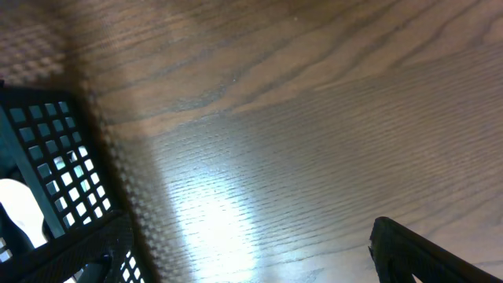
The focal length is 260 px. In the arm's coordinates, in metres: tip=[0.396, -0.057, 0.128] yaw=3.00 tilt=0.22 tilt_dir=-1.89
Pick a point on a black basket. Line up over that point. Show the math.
Black basket: pixel (45, 132)
Spot straight below the gripper: (243, 147)
Offset right in the image ≈ -0.134 m
Offset up in the image ≈ 0.023 m
Image right, in the arm's axes = (cos(yaw), sin(yaw)) = (cos(3.00), sin(3.00)) = (-0.990, 0.141)
Image up, in the arm's axes = (-sin(yaw), cos(yaw)) = (-0.141, -0.990)
Move = offset right × image right + offset up × image up = -0.134 × (-0.990, 0.141) + 0.023 × (-0.141, -0.990) = (0.129, -0.042) m
Target = tip + move = (0.396, -0.057) + (0.129, -0.042) = (0.525, -0.099) m
Distance to move = √(0.129² + (-0.042)²) = 0.136 m
Lined up before the move (within 0.02 m)? 0.136 ≥ 0.02, so no
